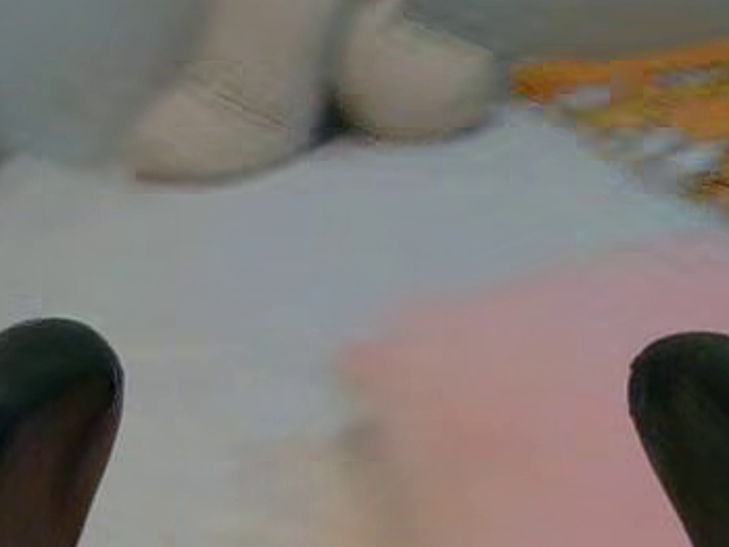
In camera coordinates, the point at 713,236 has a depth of 776mm.
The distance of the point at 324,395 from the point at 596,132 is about 604mm.
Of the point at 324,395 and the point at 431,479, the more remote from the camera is the point at 324,395.
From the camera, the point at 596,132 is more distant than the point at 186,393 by 435mm.
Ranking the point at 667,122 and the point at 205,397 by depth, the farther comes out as the point at 667,122.
